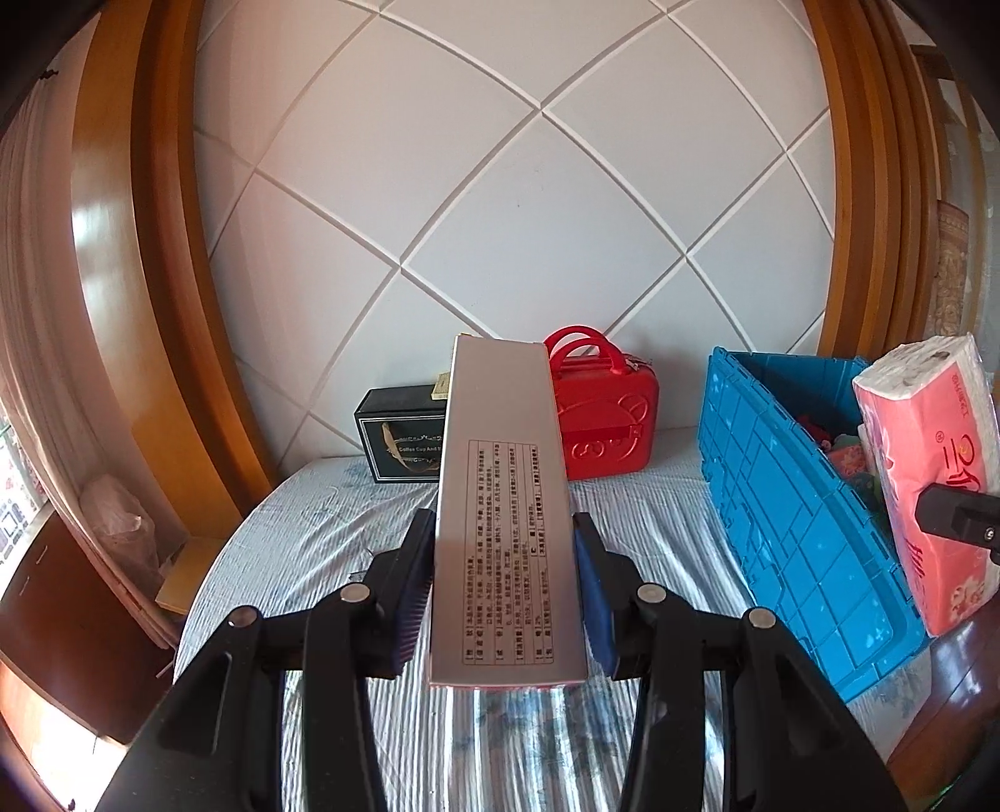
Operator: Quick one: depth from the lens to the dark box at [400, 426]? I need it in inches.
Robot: 28.7 inches.
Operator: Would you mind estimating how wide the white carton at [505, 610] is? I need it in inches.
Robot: 1.4 inches.
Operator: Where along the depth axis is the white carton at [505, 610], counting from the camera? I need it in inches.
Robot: 3.2 inches.
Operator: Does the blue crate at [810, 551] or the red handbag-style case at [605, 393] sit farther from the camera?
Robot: The red handbag-style case.
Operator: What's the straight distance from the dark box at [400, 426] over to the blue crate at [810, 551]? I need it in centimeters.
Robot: 69.5 centimeters.
